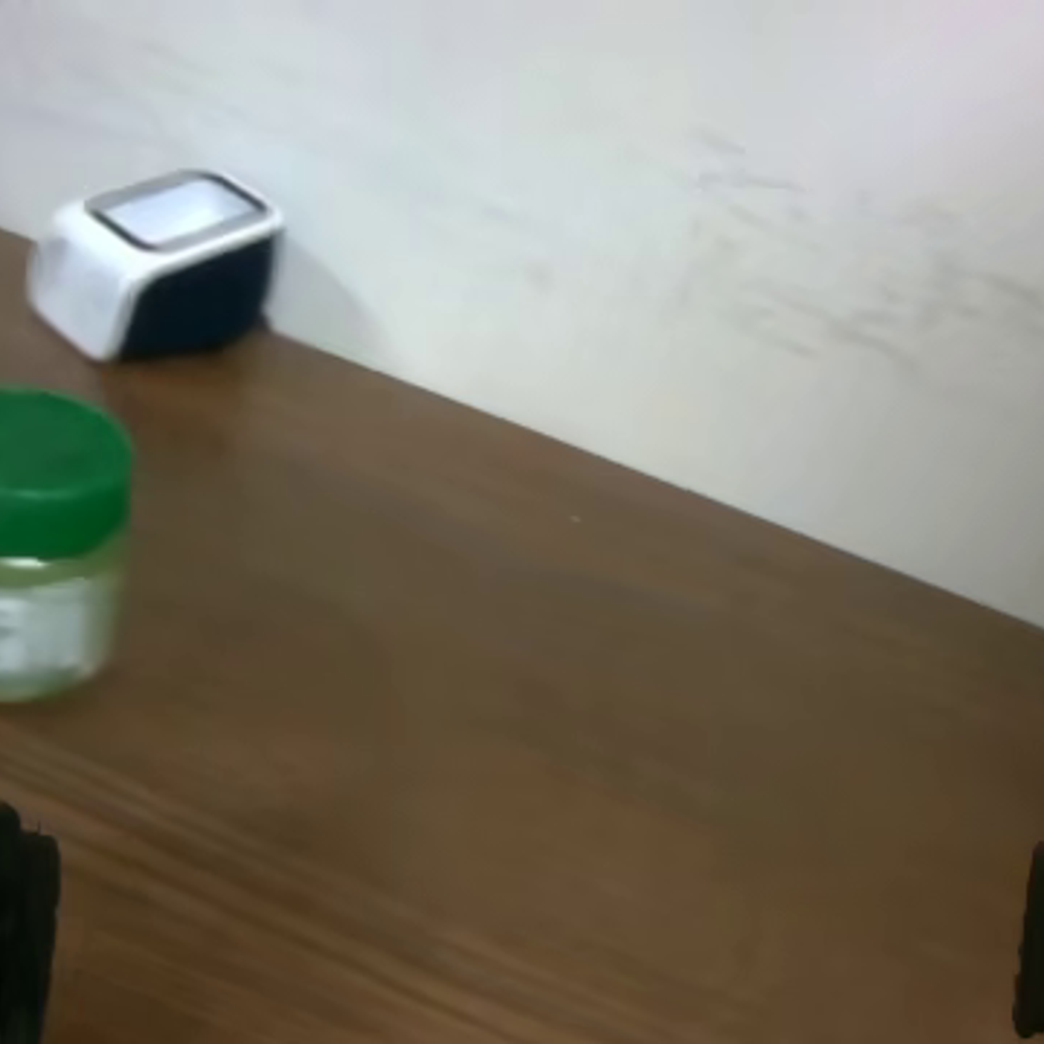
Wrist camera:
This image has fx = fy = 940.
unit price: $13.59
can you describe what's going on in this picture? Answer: a brown wood-look surface runs up against a pale, scuffed wall. a small white and dark device sits near the wall, and a clear container with a green top is partly cut off at the left. dark gripper tips poke in at the lower corners, and most of the surface is empty.
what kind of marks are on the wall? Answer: faint grey smudges and scuffs
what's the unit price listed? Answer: the unit price is $13.59.
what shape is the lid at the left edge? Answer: it's round, like a short, flat-topped cylinder.
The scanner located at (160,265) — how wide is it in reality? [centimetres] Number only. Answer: 10.5
